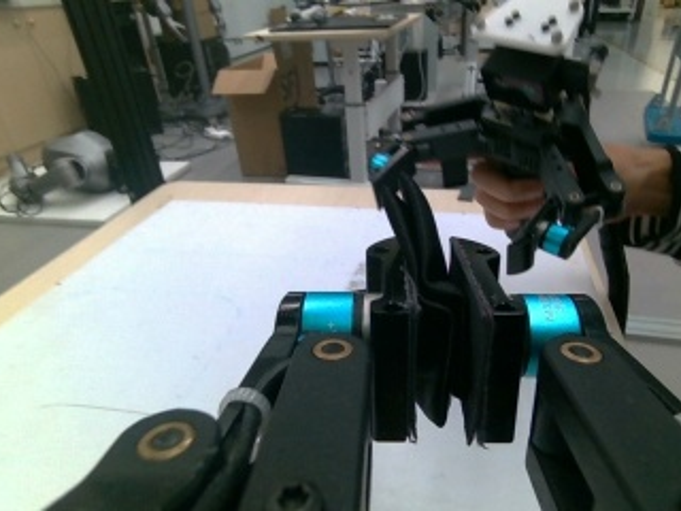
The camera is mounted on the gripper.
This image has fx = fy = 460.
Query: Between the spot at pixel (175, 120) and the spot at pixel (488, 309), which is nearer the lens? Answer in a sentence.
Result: In the depth comparison of the spot at pixel (488, 309) and the spot at pixel (175, 120), the closer one is the spot at pixel (488, 309).
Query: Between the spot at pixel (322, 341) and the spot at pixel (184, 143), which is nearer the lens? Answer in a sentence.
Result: In the depth comparison of the spot at pixel (184, 143) and the spot at pixel (322, 341), the closer one is the spot at pixel (322, 341).
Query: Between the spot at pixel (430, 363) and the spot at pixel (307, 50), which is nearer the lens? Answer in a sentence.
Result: In the depth comparison of the spot at pixel (307, 50) and the spot at pixel (430, 363), the closer one is the spot at pixel (430, 363).
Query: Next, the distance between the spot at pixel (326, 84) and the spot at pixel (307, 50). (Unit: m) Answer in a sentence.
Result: Going straight from the spot at pixel (326, 84) to the spot at pixel (307, 50) covers 1.28 m.
